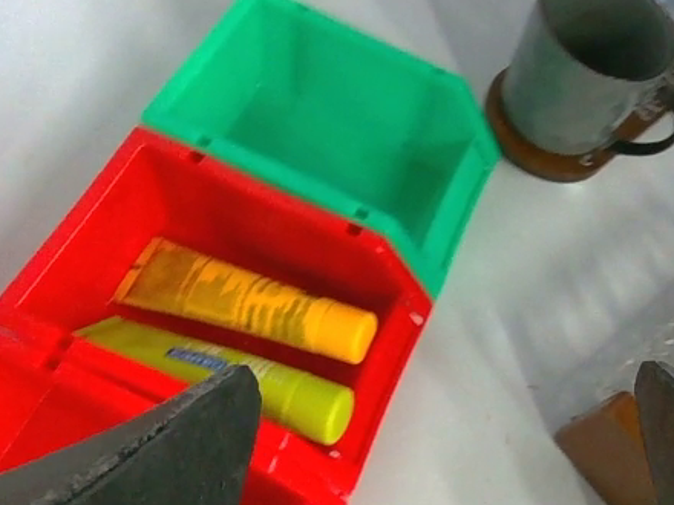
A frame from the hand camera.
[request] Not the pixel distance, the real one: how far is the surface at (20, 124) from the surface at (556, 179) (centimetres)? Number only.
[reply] 34.6
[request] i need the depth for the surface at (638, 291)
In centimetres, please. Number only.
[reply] 43.3
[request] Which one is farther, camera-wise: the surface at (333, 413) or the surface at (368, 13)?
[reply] surface at (368, 13)
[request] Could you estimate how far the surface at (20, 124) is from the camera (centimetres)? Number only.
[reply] 45.4
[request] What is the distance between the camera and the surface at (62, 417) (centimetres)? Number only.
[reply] 36.7
